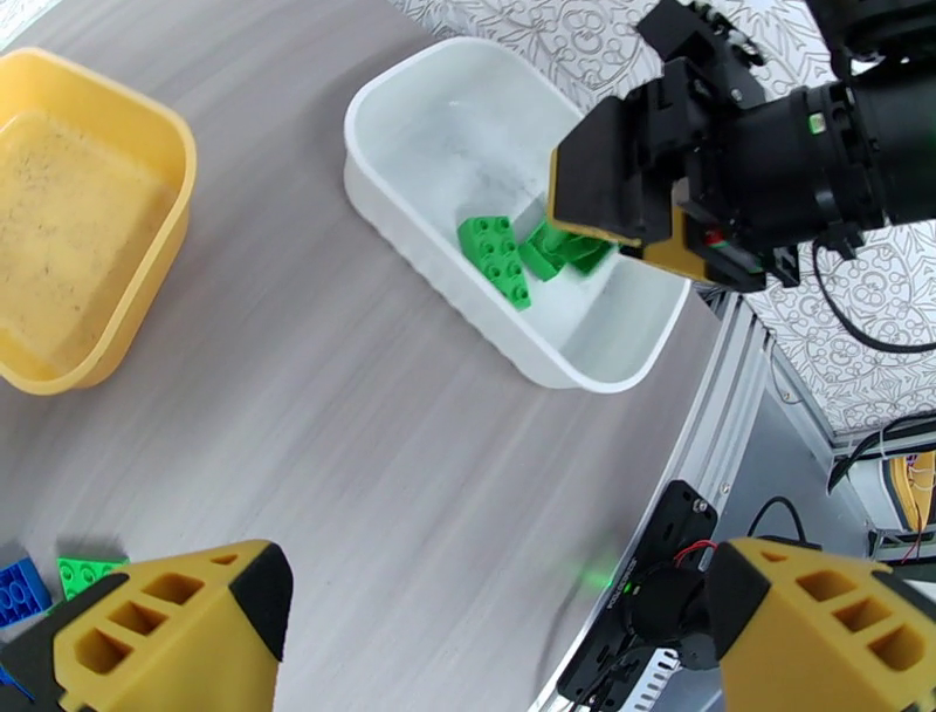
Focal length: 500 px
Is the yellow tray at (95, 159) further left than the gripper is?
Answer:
yes
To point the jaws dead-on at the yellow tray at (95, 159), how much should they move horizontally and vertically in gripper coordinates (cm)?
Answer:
Go 24.9 cm to the left and 9.1 cm up.
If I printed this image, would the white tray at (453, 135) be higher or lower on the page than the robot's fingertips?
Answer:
In the image, the white tray at (453, 135) appears higher than the robot's fingertips.
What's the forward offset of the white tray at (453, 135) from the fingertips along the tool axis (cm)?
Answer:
Close to 32.9 cm.
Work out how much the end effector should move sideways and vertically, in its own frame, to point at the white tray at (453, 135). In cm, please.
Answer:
To center the white tray at (453, 135) on the tool axis, the gripper moves 2.3 cm to the left and 6.5 cm up.
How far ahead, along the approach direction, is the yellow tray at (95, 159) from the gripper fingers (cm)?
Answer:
18.9 cm ahead.
